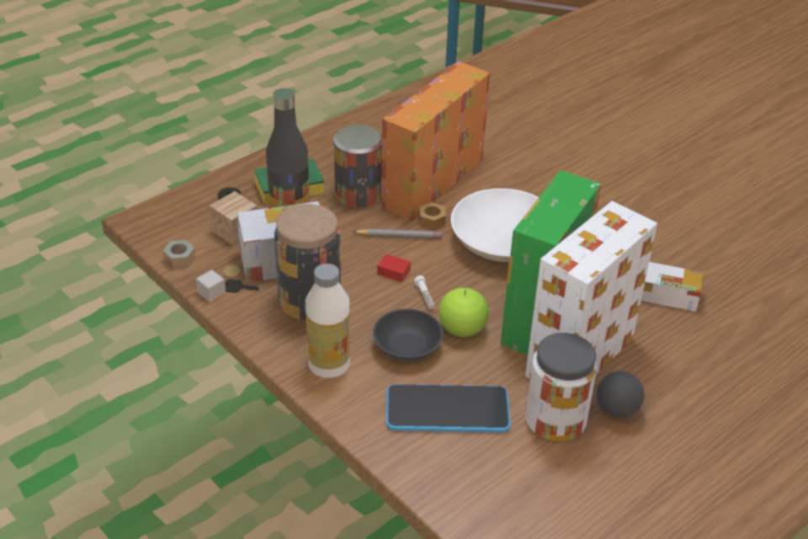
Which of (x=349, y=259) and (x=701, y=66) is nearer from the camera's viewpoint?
(x=349, y=259)

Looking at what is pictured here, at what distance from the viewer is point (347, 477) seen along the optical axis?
2.218 metres

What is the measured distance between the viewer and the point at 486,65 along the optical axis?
6.845 feet

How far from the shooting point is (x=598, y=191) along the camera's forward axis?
4.876 ft

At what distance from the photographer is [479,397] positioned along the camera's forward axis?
1.447m

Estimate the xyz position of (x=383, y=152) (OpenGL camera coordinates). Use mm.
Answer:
(-30, 173, -1685)

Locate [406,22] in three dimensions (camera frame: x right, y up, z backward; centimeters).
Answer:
(0.7, 78.0, -360.1)

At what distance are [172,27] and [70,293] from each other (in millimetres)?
1239

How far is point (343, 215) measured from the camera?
1739mm

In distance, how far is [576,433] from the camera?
4.589 feet

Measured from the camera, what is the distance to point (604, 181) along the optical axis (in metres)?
1.821

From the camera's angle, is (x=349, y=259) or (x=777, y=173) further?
(x=777, y=173)

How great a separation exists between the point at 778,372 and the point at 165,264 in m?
0.861

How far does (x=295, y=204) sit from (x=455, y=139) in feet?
0.900

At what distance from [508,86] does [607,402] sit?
2.615ft

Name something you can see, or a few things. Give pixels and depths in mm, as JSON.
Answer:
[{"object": "can", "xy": [358, 166], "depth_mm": 1695}, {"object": "cube", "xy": [210, 285], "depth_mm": 1568}]

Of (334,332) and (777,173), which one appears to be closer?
(334,332)

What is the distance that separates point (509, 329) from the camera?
1.507 m
